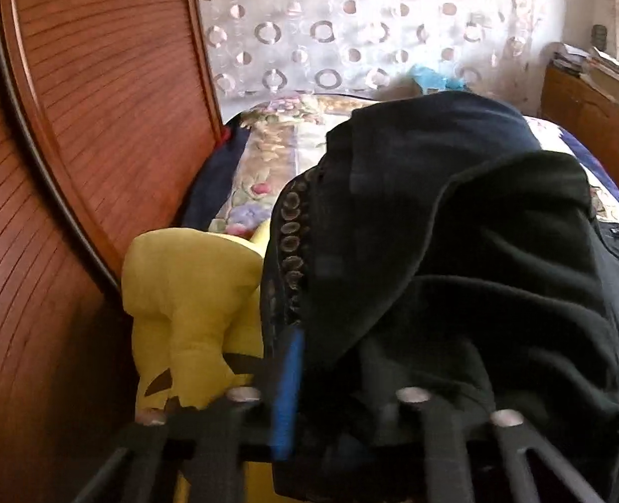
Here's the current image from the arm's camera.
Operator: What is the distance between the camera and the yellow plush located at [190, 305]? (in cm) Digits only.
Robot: 25.8
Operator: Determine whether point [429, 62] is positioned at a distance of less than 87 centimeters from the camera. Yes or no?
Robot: No.
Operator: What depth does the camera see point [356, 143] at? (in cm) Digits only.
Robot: 18.8
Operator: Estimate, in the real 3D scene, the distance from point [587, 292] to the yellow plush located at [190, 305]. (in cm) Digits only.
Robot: 28.0
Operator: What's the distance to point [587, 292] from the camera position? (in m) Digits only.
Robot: 0.093
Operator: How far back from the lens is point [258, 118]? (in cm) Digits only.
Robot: 96.9
